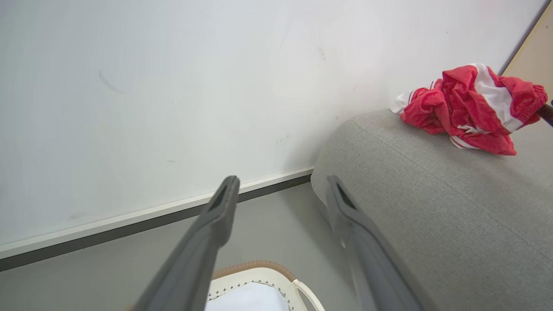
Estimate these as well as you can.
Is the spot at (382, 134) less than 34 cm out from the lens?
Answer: No.
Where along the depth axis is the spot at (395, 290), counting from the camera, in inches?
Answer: About 2.1 in.
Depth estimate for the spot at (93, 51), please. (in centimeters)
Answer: About 29.5 cm.
